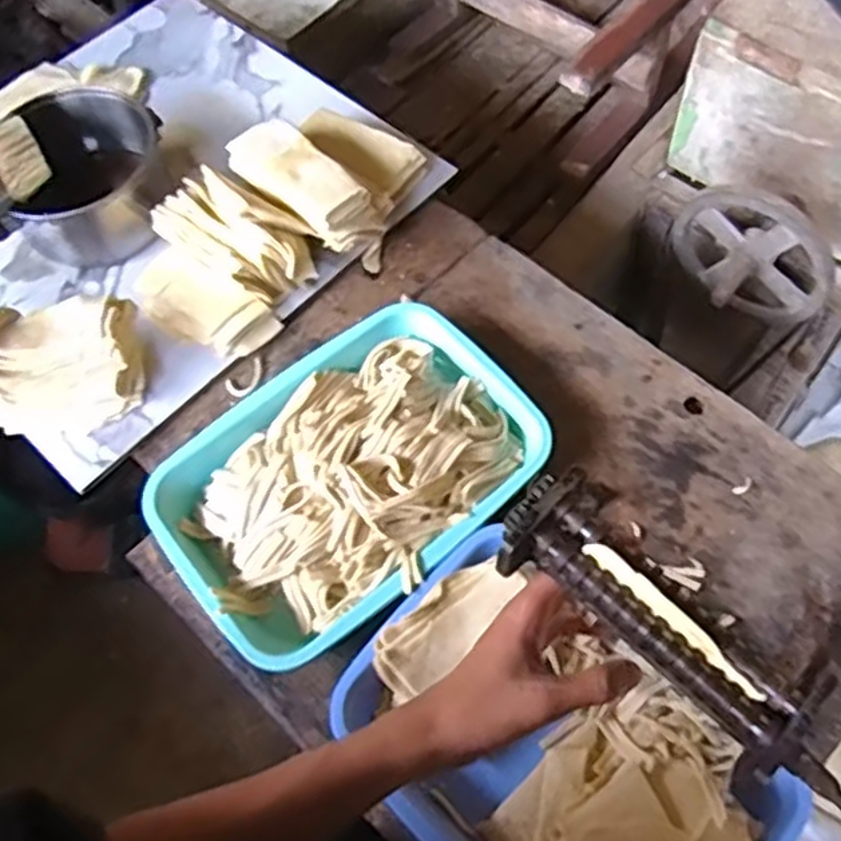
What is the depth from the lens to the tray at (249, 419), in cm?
70.5
